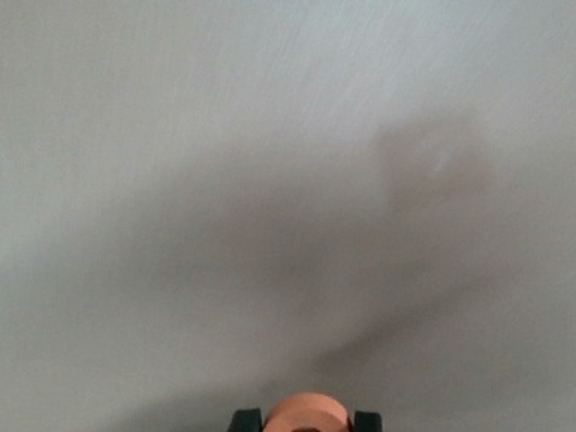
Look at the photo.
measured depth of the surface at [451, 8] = 15.9 centimeters
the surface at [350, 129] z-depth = 16.7 centimeters
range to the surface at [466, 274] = 17.0 centimeters
